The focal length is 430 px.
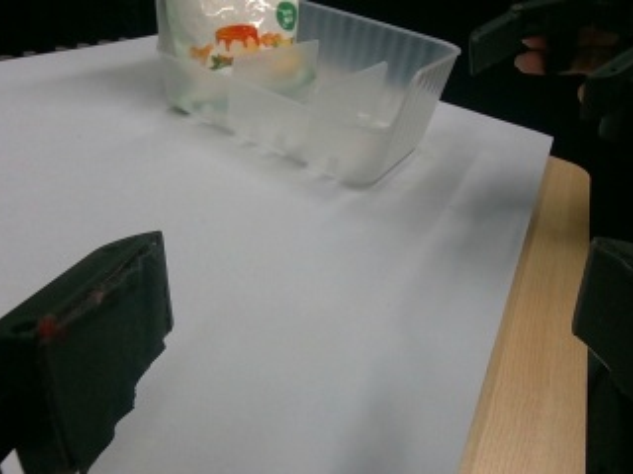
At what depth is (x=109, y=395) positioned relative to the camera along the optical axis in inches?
2.83

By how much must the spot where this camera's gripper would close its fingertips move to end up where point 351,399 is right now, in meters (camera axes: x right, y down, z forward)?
(0.002, 0.065, 0.076)

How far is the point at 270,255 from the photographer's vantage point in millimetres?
257

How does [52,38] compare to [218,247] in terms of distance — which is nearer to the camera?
[218,247]

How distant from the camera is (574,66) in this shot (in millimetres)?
286

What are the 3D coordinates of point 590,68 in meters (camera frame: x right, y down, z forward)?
(0.187, -0.115, 0.284)

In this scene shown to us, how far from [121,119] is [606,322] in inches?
15.06

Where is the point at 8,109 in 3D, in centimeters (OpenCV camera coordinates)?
(-24.7, -10.3, 35.2)

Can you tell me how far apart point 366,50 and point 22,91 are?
0.31 metres

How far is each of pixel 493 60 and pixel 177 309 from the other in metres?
0.24

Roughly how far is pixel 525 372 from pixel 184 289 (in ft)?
0.62

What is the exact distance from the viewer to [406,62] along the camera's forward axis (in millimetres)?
389

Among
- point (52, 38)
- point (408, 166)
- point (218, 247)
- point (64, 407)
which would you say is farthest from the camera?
point (52, 38)

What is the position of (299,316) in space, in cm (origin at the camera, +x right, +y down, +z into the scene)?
(-0.8, 4.1, 22.3)

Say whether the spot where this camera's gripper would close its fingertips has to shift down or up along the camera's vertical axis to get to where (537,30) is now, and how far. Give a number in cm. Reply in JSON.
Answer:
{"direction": "up", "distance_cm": 13.7}

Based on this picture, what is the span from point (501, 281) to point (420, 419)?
121 millimetres

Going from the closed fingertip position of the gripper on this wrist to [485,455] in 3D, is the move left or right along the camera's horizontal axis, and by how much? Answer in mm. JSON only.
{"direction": "right", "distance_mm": 64}

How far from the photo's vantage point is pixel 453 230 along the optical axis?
30.6 cm

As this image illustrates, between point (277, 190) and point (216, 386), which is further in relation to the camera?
point (277, 190)

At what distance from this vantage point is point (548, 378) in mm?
232

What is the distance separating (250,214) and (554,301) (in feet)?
0.70

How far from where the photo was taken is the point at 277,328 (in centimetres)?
21.5

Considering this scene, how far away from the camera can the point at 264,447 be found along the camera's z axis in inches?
6.61

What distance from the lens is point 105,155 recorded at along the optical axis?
0.32 metres

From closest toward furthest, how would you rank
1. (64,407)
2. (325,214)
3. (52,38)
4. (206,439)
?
(64,407), (206,439), (325,214), (52,38)

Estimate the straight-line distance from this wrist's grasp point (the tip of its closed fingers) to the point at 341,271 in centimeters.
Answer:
14.3

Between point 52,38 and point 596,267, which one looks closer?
point 596,267
